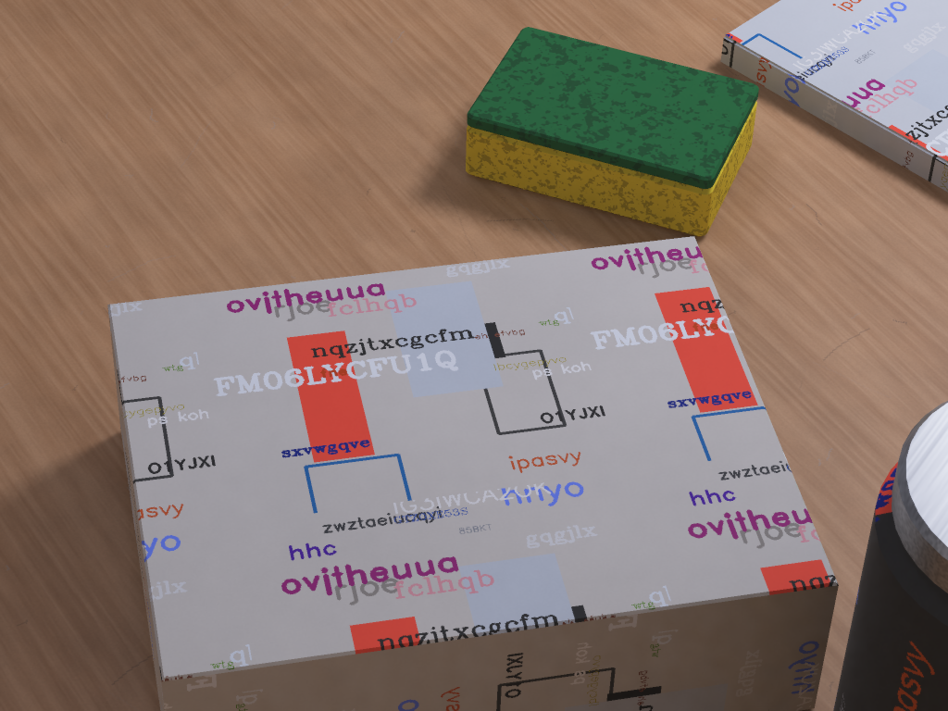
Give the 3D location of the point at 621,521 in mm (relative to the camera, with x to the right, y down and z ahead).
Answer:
(46, 52, 752)

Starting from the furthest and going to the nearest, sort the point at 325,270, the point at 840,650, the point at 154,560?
1. the point at 325,270
2. the point at 840,650
3. the point at 154,560

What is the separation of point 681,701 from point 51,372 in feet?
0.886

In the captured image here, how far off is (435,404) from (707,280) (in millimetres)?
112

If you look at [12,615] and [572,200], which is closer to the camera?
[12,615]

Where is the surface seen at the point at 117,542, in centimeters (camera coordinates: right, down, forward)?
(-12.1, 6.3, 82.3)

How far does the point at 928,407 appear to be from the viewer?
0.880 meters

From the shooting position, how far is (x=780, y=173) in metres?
0.976

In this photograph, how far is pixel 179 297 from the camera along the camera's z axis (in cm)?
82.1

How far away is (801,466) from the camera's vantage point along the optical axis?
85.7 cm

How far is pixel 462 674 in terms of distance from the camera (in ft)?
2.391

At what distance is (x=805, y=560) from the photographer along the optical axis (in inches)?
29.22

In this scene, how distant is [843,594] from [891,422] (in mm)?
86

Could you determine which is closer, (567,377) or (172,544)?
(172,544)

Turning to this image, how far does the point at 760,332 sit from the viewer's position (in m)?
0.907

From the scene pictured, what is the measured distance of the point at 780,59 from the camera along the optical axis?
3.309 feet

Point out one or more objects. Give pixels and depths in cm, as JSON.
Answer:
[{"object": "sponge", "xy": [611, 130], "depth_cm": 94.3}]

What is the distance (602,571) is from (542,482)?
0.133ft
